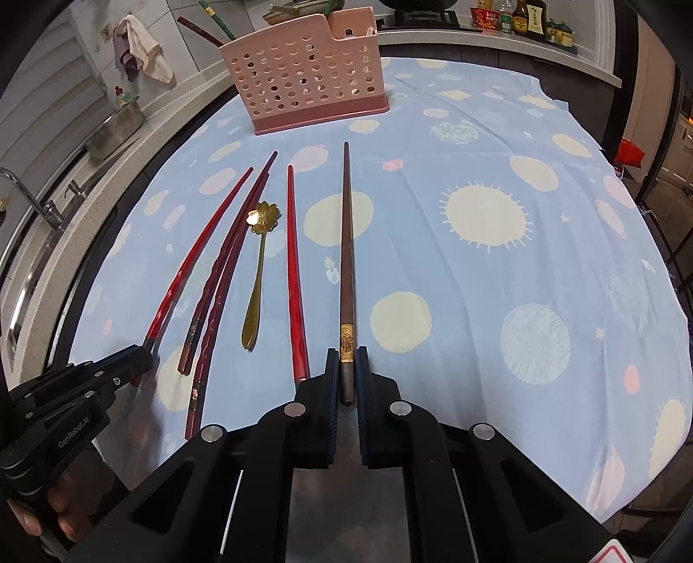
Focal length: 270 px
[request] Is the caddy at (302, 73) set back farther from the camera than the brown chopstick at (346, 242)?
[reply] Yep
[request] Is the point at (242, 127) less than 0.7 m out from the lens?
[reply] Yep
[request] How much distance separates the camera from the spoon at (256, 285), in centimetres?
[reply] Approximately 17.5 cm
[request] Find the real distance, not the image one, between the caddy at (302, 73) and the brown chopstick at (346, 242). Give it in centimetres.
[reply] Approximately 23.4 cm
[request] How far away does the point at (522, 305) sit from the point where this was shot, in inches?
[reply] Approximately 5.1 in
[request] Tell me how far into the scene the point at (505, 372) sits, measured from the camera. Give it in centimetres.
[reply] Approximately 11.5 cm
